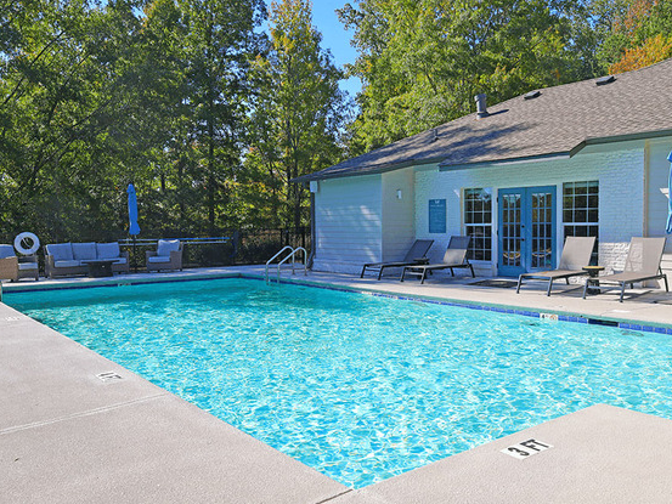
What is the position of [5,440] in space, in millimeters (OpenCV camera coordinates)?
(-1878, 1070, 3051)

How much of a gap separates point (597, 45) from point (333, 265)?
25.5 meters

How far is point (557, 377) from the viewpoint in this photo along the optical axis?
16.8ft

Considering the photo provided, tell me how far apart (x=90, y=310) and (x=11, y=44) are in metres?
10.2

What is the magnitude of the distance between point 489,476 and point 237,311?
7204mm

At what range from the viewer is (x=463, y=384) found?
5.03 metres

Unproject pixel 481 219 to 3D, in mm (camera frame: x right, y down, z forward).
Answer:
(3191, -719, 11838)

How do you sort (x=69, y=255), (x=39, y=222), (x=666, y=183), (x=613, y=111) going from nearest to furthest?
(x=666, y=183)
(x=613, y=111)
(x=69, y=255)
(x=39, y=222)

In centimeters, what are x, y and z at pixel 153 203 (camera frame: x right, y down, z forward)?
(-687, -183, 2026)

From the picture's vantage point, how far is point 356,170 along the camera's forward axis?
13.1m

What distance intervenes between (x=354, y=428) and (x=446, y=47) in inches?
664

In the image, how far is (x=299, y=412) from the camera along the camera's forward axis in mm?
4413

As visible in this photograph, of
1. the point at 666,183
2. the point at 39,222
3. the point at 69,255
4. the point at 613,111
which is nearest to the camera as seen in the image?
the point at 666,183

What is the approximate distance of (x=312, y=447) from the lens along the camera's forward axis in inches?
148

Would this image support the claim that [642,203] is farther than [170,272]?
No

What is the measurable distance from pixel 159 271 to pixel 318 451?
12.1 meters

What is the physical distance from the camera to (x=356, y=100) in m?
25.3

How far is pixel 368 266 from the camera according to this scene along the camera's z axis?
1278 cm

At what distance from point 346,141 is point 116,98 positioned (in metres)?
10.6

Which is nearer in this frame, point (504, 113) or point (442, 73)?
point (504, 113)

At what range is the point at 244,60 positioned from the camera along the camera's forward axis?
2252cm

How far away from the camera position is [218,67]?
21.8m

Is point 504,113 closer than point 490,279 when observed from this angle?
No
